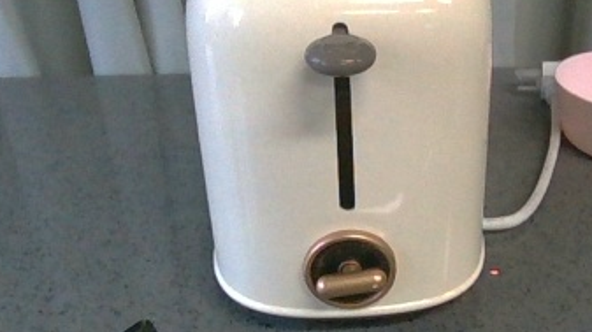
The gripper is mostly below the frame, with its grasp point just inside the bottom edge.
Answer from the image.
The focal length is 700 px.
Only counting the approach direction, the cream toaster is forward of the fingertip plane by 0.14 m.
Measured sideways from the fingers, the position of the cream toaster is 0.02 m to the left.
